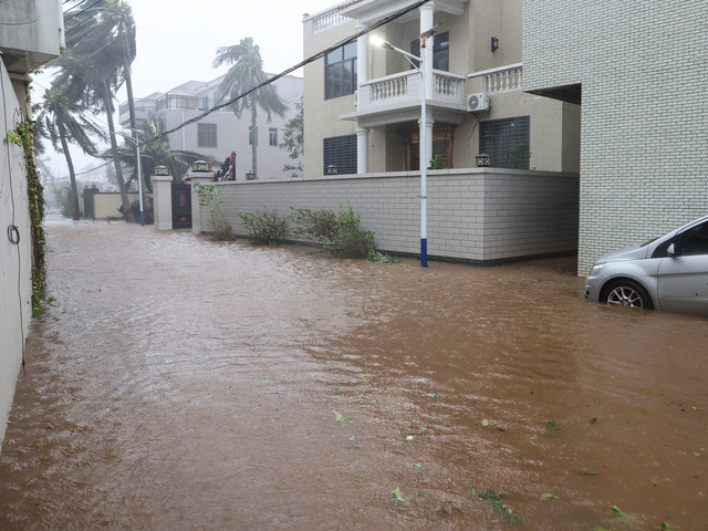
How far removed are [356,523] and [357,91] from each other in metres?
21.5

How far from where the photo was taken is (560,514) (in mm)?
3562

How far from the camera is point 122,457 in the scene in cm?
443

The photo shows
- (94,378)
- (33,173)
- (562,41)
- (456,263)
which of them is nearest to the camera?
(94,378)

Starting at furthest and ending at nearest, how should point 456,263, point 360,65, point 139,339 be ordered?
point 360,65 > point 456,263 > point 139,339

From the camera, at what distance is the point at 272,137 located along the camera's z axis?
188 ft

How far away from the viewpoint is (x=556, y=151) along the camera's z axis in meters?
19.2

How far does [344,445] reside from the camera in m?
4.57

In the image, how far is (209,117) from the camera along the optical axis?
5336 centimetres

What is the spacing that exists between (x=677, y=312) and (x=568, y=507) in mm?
6038

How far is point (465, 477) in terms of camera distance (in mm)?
4046

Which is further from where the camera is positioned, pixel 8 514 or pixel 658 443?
pixel 658 443

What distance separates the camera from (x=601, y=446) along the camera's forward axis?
449 cm

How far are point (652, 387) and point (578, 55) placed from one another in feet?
28.6

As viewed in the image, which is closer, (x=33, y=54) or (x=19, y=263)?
(x=19, y=263)

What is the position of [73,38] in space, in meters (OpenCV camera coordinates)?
(-20.32, -16.48, 46.81)

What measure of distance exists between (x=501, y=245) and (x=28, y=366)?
11.3m

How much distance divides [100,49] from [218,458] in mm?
49424

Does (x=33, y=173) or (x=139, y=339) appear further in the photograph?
(x=33, y=173)

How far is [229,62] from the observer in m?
60.0

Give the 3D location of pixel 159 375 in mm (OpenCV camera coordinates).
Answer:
(-1924, 1092, 6386)

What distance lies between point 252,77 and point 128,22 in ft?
40.1

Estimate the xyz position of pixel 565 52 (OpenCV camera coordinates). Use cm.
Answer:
(423, -425, 1271)
